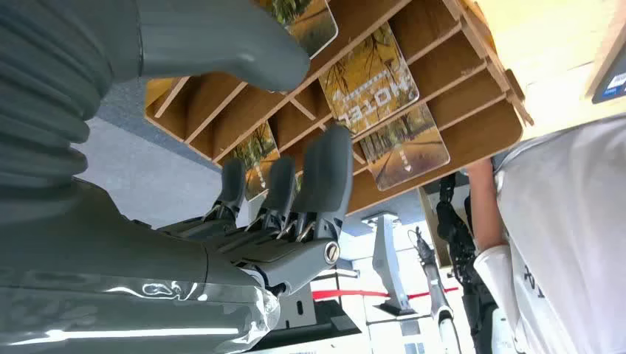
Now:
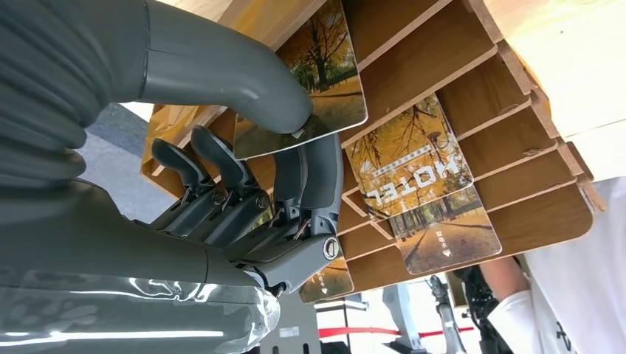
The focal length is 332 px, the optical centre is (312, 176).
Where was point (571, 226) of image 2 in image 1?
[505, 138]
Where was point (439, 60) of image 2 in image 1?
out of view
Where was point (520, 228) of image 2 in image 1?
[468, 145]
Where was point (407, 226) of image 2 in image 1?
[376, 149]
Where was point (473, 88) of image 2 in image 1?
[419, 20]
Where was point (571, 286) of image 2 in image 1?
[538, 227]
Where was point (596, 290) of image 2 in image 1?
[558, 228]
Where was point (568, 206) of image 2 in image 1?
[503, 121]
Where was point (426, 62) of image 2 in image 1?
out of view
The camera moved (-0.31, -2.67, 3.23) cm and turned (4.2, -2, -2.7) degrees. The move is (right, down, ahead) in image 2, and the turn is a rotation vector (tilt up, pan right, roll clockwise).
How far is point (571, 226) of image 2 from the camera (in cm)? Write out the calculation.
Same point in image 1: (505, 138)
Lens distortion: small
With the camera's turn undone = (505, 138) rotated by (-4.2, 2, 2.7) degrees = (521, 171)
Shift in y = 171 - 226 = -55 px
Pixels from centre = 171 - 176 = -5 px
Depth = (focal length × move down - pixels from centre × move ahead) / shift = (332 × (-2.67) - (-5) × 3.23) / (-55) = (-886.44 - (-16.15)) / (-55) = -870.29 / (-55) = 15.8 cm
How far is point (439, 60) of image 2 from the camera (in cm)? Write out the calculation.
Same point in image 1: out of view, so can't triangulate
Depth ≈ 11.9 cm
